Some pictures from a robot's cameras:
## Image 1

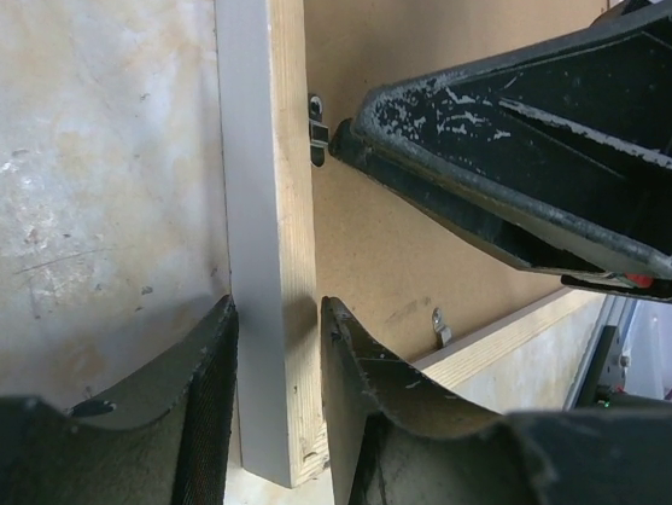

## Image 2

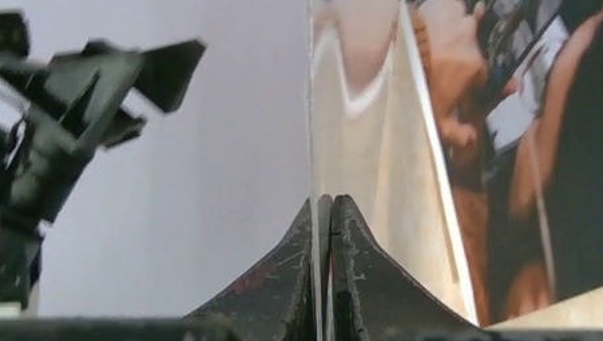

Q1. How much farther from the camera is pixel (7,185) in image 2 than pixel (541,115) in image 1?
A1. 37.2 centimeters

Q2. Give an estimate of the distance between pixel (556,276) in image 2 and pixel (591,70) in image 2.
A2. 14.3 centimeters

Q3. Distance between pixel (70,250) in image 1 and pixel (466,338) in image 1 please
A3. 19.2 centimeters

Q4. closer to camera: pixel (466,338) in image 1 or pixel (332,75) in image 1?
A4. pixel (332,75) in image 1

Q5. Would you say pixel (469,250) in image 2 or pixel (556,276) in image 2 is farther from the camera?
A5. pixel (469,250) in image 2

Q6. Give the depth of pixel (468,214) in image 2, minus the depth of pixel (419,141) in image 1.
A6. 37.2 centimeters

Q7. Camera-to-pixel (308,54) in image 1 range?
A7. 16.9 centimeters

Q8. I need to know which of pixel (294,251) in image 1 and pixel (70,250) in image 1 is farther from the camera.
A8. pixel (294,251) in image 1

